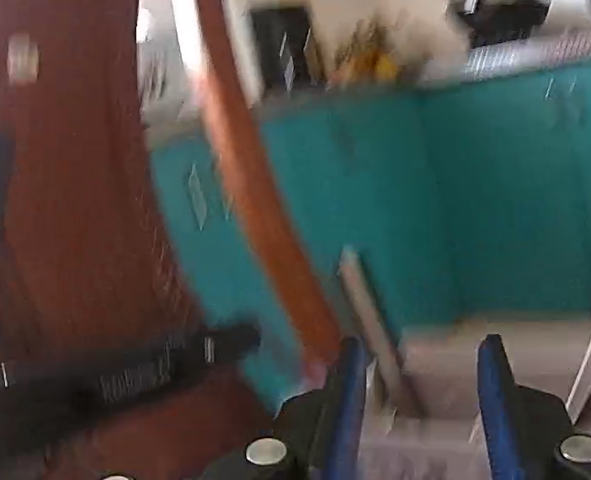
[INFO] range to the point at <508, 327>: 4.6 ft.
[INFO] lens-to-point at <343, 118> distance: 3.8 ft.
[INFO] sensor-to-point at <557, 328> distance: 4.3 ft.
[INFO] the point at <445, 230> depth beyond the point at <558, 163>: 1.0 ft.
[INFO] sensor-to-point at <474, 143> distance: 4.3 ft.
